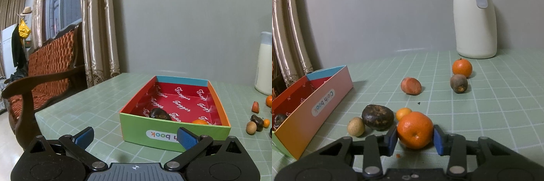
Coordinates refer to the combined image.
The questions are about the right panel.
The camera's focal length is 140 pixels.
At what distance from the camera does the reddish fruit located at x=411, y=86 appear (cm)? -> 24.6 cm
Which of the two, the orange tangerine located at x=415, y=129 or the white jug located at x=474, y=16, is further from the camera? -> The white jug
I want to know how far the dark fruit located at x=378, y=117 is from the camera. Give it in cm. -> 17.8 cm
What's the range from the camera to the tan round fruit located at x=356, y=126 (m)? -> 0.172 m
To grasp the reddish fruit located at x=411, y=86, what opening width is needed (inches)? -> 1.5 in
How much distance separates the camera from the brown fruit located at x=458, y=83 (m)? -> 0.223 m
